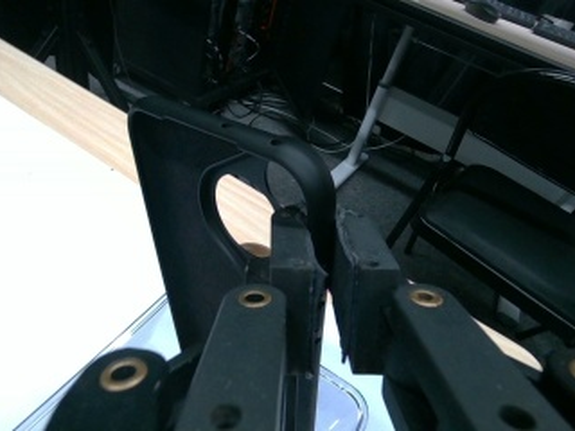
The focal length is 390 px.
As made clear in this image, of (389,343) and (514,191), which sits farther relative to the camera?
(514,191)

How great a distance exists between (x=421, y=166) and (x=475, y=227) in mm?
1094

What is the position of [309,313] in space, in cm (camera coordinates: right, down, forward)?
(0.5, 2.0, 8.1)

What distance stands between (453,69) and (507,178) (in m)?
0.569

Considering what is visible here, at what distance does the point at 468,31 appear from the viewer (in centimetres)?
77.9

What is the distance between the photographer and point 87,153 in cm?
34.6

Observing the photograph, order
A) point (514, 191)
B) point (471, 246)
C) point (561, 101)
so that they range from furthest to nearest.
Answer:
point (514, 191) → point (471, 246) → point (561, 101)

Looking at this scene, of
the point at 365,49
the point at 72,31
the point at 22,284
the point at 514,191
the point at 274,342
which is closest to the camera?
the point at 274,342

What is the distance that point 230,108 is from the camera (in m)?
1.785

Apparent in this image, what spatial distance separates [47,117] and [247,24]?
61.06 inches

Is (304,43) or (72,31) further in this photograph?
(304,43)

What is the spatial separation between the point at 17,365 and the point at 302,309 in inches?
7.91

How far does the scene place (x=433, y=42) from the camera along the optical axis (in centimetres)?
134.5

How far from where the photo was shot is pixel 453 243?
81.9 centimetres

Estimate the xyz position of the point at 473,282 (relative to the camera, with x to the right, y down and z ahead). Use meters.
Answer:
(0.642, 0.233, 1.351)

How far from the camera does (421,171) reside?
182.7cm

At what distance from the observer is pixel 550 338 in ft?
4.033

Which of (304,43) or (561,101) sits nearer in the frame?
(561,101)

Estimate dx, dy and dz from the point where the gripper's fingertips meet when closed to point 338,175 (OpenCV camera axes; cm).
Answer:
(19.8, -17.0, 146.8)

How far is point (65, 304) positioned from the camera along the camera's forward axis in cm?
23.5

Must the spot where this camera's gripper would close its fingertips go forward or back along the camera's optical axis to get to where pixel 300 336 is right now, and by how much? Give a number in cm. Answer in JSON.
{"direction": "back", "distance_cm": 3.0}

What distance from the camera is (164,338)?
0.766 ft

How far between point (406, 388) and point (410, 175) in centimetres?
180.6

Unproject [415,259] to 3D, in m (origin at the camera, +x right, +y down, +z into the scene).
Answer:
(0.449, 0.154, 1.371)

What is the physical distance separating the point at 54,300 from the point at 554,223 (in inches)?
40.88

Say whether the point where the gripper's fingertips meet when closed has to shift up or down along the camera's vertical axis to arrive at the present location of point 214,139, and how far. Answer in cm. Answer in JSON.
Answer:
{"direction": "up", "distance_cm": 2.9}

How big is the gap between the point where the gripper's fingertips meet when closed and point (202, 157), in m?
0.045
